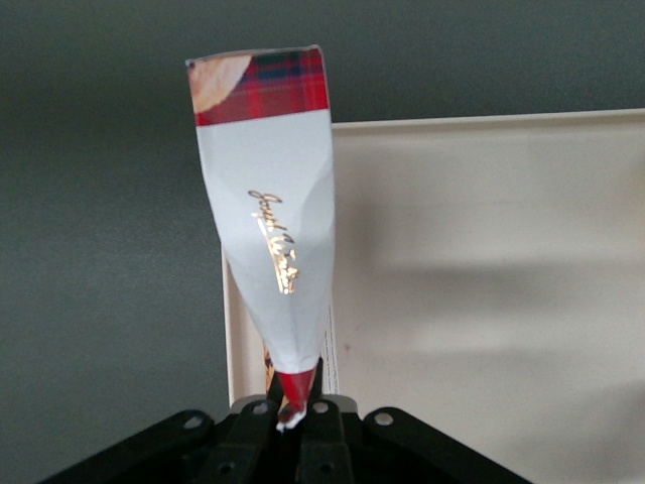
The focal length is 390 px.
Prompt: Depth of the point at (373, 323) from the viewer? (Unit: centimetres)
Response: 23.0

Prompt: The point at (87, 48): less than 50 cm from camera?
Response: Yep

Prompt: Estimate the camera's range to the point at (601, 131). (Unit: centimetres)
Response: 22.6

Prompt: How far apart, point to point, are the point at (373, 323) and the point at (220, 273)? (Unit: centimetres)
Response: 9.5

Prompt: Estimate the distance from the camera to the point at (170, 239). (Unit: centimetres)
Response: 23.2

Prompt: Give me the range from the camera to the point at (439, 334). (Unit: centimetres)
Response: 23.0

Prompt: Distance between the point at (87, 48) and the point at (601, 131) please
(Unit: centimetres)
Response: 30.6

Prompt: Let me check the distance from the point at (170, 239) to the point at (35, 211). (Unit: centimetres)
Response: 8.3

